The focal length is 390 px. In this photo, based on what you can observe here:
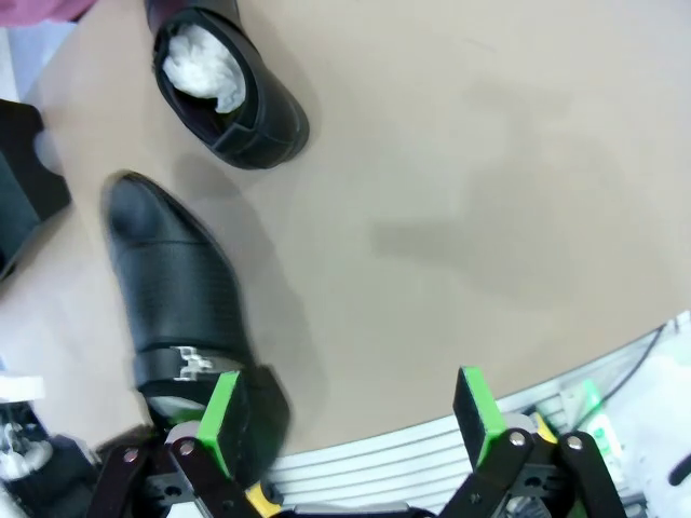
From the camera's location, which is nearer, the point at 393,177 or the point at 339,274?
the point at 393,177

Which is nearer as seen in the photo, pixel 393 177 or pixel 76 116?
pixel 393 177

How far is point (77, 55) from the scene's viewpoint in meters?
0.35

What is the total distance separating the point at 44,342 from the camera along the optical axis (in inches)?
19.86

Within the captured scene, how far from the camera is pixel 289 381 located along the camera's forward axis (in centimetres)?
39.0

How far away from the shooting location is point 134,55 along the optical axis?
0.33 metres

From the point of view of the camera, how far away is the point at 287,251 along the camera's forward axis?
0.35m

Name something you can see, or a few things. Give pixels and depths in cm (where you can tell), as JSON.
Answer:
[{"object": "stuffed shoe", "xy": [221, 86], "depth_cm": 27.1}, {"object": "held shoe", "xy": [178, 291]}]

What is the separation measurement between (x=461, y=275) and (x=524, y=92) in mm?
160

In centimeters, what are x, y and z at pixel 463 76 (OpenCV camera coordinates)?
(9.3, -15.0, 27.2)

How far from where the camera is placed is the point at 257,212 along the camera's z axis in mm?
346

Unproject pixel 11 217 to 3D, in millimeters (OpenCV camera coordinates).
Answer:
(-415, -63, 356)

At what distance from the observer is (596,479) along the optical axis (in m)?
0.07

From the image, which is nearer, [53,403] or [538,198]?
[538,198]

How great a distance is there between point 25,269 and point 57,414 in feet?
0.96

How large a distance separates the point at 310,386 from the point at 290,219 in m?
0.17

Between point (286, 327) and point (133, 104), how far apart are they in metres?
0.29

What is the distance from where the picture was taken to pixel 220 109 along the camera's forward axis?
0.29 m
